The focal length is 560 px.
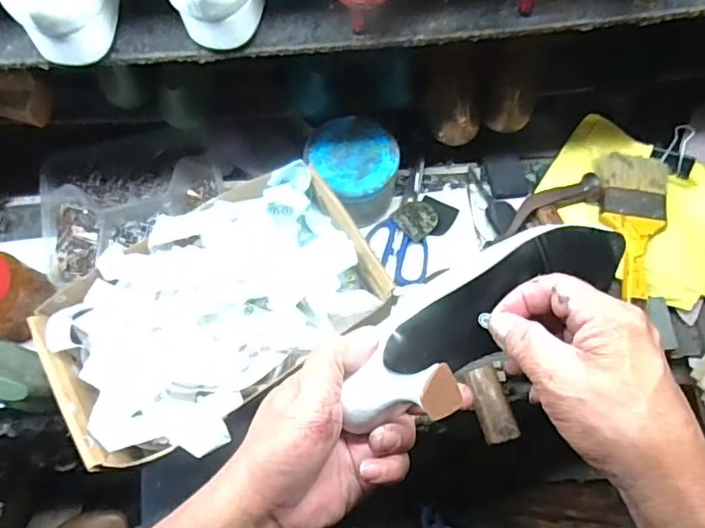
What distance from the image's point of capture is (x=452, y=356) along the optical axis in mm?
360

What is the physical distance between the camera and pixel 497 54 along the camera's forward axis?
22.24 inches

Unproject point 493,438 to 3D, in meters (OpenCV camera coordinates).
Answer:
(0.141, 0.176, 0.559)

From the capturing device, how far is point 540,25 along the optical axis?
44.1 cm

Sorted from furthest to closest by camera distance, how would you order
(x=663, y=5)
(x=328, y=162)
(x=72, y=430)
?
(x=328, y=162)
(x=72, y=430)
(x=663, y=5)

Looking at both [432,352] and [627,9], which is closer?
[432,352]

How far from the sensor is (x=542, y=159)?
0.69m

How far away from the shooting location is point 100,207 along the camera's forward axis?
669 mm

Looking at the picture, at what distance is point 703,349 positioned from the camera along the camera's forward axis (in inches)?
24.75

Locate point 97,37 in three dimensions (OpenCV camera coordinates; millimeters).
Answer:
(-186, -165, 405)

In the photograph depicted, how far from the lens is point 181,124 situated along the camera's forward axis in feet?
2.03

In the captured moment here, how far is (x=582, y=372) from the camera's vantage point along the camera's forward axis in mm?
285

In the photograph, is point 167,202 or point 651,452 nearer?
point 651,452

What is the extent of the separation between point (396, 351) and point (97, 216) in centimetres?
47.3

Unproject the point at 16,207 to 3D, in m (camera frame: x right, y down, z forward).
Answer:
(-0.425, -0.072, 0.699)

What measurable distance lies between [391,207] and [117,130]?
1.222 feet

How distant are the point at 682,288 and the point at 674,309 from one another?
1.05 inches

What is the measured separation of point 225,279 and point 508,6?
0.35 m

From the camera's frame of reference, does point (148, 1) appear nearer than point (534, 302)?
No

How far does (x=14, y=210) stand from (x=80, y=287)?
0.23m

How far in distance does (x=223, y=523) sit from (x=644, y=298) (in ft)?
1.65

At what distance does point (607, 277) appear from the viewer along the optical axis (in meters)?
0.41

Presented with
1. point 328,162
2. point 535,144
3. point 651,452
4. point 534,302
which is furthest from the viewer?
point 535,144
